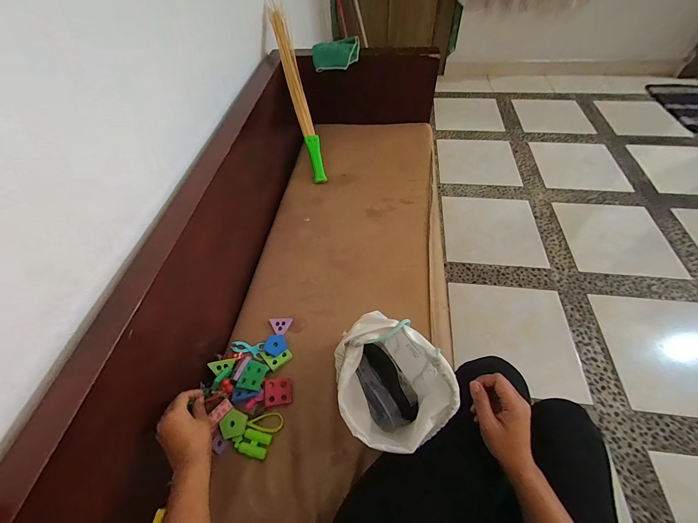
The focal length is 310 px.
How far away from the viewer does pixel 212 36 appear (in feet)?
2.549

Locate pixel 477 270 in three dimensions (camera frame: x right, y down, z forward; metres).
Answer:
(0.521, 0.035, 1.246)

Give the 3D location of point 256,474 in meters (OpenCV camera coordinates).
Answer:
(-0.165, 0.381, 0.551)

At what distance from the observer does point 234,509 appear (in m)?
0.521

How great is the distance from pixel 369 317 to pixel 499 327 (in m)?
0.807

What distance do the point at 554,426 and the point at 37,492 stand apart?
767 millimetres

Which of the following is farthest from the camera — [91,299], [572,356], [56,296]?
[572,356]

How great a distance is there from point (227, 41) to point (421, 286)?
84.1cm

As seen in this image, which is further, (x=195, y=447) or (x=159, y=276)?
(x=159, y=276)

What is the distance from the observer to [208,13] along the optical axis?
0.761 metres

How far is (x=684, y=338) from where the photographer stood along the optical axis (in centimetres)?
106.6

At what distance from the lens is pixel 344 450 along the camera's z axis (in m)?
0.584

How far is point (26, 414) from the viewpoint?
405mm

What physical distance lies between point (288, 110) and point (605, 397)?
135.8 centimetres

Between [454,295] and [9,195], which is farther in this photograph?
[454,295]

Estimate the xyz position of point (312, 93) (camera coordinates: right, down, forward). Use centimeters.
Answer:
(-13.2, -60.3, 110.5)

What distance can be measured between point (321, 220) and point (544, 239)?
1.041m

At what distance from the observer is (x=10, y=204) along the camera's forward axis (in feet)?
1.239

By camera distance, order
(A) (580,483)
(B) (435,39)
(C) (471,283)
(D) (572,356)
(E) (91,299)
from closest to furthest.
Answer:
(E) (91,299)
(A) (580,483)
(D) (572,356)
(C) (471,283)
(B) (435,39)

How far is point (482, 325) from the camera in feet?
3.628

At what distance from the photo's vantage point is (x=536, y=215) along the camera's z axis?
4.869 ft

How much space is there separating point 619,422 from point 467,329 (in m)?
0.480

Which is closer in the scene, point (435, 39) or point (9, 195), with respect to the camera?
point (9, 195)
